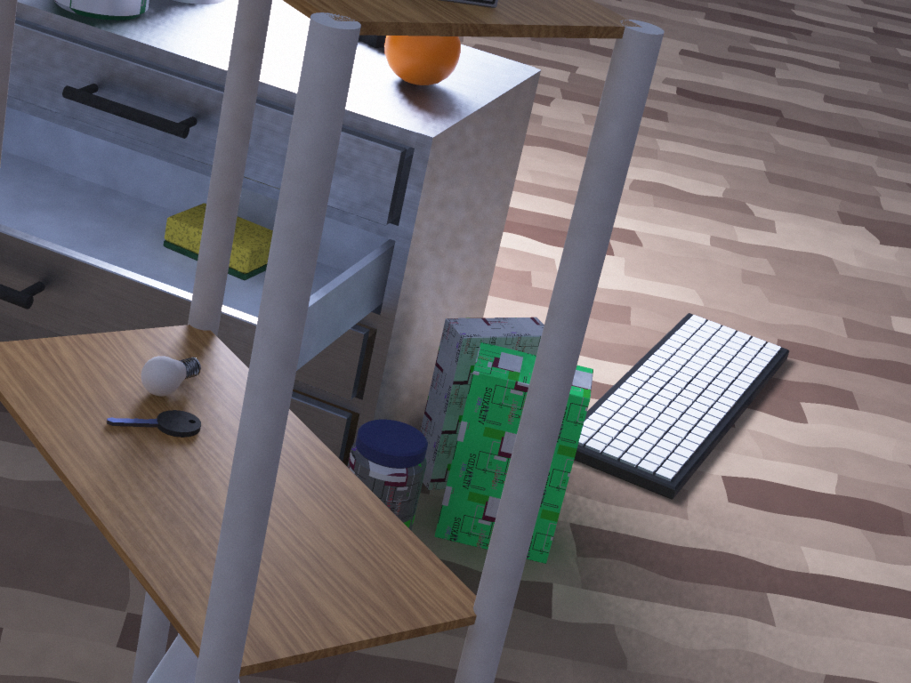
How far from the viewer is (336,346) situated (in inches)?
61.26

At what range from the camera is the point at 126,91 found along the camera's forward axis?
60.89 inches

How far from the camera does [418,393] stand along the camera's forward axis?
169.3 cm

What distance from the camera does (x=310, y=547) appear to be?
93.5 cm

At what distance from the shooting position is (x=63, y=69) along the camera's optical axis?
5.126 feet

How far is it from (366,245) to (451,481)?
0.22 metres

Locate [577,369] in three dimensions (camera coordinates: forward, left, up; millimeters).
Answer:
(1561, -107, -25)

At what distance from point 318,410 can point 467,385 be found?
13.9cm

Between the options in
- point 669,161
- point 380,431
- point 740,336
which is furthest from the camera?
point 669,161

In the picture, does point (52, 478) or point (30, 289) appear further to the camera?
point (52, 478)

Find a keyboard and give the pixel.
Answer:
(676, 405)

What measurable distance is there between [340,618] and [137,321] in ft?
1.74

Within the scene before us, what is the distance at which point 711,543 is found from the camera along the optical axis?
167.7 cm

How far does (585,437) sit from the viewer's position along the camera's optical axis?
1783mm

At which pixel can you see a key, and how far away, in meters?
(165, 423), 1.013 meters

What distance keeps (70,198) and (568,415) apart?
1.640ft

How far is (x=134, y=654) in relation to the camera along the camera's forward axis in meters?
1.35

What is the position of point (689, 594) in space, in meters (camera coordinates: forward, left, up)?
(1.588, -0.209, -0.226)

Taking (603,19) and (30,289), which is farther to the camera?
(30,289)
